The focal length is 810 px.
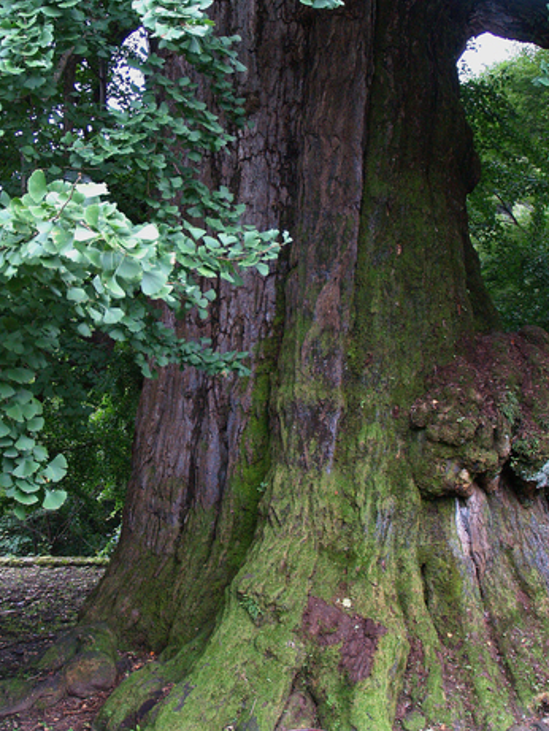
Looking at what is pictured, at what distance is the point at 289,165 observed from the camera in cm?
486

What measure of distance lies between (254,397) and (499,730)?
203 centimetres

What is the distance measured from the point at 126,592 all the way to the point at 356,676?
1.59 metres

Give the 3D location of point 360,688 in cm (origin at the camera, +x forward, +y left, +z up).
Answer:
(363, -38, -139)

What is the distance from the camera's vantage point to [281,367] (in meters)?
4.46

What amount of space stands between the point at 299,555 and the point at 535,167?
7.87m

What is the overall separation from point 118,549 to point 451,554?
6.54ft

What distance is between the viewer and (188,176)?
3.15 m

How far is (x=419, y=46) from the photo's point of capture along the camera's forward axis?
5.11m

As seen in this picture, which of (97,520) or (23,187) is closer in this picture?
(23,187)

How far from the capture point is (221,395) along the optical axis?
472cm

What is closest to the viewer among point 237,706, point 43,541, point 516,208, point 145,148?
point 145,148

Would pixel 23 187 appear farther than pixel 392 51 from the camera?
No

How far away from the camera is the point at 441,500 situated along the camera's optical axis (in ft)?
13.8

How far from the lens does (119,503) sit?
33.4ft

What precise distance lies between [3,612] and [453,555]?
13.3 feet

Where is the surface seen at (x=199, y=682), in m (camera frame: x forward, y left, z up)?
(3.68, 0.33, -1.38)

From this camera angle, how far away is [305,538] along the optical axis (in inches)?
159

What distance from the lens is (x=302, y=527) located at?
4.08 m

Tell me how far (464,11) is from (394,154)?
4.90 ft

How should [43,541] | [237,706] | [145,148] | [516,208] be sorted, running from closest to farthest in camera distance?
[145,148], [237,706], [43,541], [516,208]

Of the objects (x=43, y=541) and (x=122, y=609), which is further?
(x=43, y=541)

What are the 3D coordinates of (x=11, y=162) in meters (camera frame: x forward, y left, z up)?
(3.25, 1.06, 0.82)
